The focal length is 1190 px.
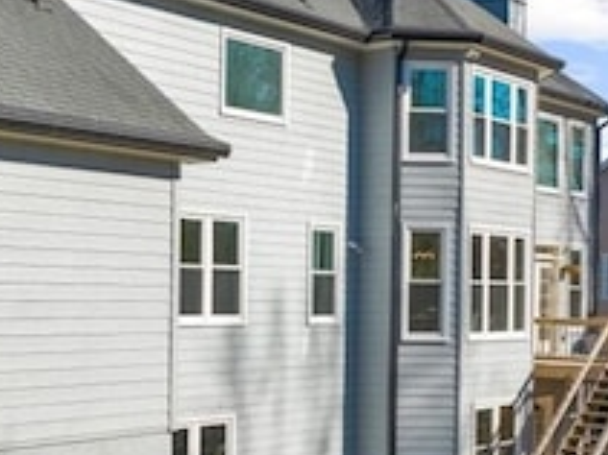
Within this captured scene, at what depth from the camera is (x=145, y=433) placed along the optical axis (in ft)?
39.1

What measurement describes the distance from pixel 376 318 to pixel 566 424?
4171 mm

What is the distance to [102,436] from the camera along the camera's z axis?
1148 cm

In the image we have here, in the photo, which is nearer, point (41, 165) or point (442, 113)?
point (41, 165)

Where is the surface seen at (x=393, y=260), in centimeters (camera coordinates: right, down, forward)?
(134, 51, 1786)

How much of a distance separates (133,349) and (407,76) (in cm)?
780

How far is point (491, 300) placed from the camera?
18.6 m

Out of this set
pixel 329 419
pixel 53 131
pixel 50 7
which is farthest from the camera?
pixel 329 419

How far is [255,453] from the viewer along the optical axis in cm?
1619

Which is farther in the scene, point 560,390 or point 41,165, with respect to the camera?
point 560,390

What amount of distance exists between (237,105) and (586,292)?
11170mm

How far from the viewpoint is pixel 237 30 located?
1641 centimetres

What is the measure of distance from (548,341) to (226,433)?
329 inches

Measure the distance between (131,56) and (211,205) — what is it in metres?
2.19

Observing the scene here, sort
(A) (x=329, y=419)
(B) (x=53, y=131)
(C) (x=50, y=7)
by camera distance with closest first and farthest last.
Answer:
(B) (x=53, y=131)
(C) (x=50, y=7)
(A) (x=329, y=419)

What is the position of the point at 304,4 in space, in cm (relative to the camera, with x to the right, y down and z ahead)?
(-1, -317, 1727)

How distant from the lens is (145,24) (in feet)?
49.7

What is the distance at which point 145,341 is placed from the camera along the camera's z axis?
39.8 feet

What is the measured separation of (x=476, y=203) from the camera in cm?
1824

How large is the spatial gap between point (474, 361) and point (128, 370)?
7632mm

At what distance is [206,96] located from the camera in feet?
52.0

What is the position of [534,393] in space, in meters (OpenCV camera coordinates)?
(3.88, 2.80, 19.89)
